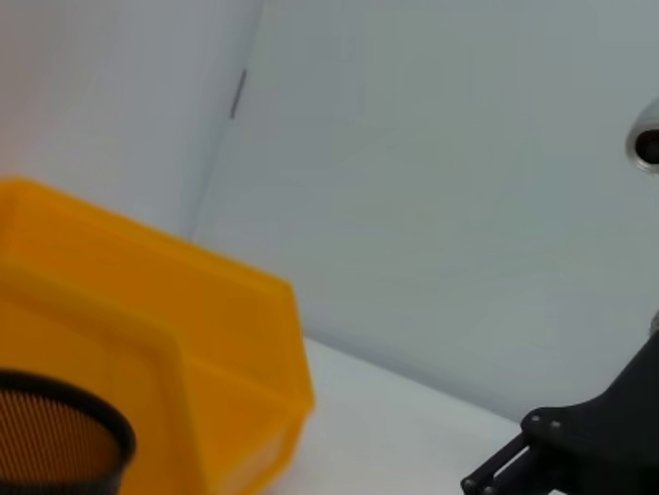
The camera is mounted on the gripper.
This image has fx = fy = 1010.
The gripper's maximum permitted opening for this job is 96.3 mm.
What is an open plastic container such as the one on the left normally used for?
Storing or holding items
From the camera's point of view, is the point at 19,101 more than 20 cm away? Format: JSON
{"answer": true}
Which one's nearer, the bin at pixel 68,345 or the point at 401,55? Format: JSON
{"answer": "bin at pixel 68,345"}
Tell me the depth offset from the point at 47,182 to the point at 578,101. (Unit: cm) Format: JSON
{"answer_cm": 15.4}
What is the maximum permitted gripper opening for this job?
96.3 mm
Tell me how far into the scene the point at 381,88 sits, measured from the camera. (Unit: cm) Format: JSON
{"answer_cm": 85.0}
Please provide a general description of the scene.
The view shows pale, plain surfaces with a bright orange-yellow plastic container at the left. A dark-rimmed object with a mesh or ribbed surface appears in the lower left corner. A black mechanical part enters from the lower right, and a rounded silver fitting with a dark centre is visible at the right edge.
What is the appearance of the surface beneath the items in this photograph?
The surface is plain and white.
